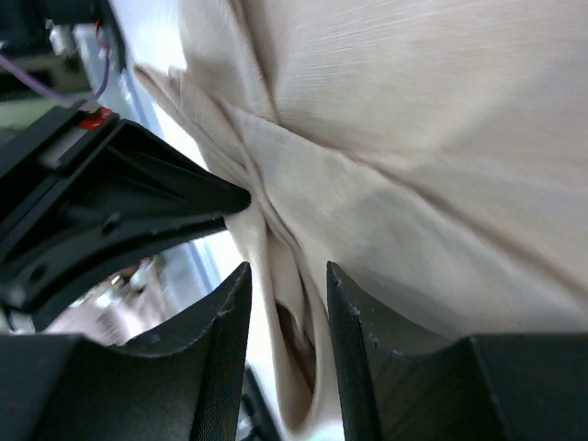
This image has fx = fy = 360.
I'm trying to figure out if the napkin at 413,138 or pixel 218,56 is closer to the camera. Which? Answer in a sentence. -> Checking the napkin at 413,138 against pixel 218,56, the one with less depth is the napkin at 413,138.
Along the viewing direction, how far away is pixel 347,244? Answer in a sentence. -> From where the picture was taken, pixel 347,244 is about 14.9 cm away.
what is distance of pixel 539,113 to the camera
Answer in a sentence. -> The estimated depth of pixel 539,113 from the camera is 7.2 cm.
